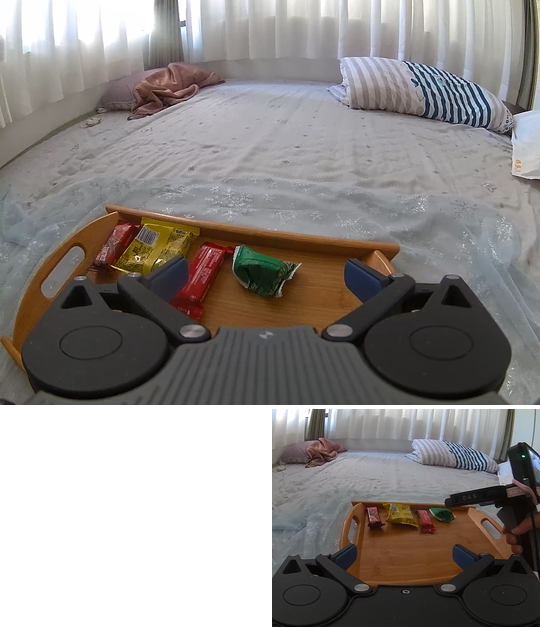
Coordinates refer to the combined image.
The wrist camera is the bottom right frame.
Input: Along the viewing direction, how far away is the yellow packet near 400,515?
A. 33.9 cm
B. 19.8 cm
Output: A. 33.9 cm
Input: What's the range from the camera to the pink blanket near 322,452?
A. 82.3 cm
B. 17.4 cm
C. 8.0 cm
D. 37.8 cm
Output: A. 82.3 cm
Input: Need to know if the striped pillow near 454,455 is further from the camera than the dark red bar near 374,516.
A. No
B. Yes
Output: B. Yes
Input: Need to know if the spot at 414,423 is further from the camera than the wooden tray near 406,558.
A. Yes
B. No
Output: A. Yes
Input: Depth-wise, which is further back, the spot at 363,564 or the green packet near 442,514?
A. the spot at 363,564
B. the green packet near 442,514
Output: B. the green packet near 442,514
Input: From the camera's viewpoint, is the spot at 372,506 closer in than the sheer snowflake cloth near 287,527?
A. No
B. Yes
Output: A. No
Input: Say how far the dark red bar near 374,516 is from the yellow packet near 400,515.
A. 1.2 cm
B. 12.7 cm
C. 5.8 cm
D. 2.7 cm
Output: C. 5.8 cm
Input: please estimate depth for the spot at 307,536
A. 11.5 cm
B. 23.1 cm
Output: B. 23.1 cm
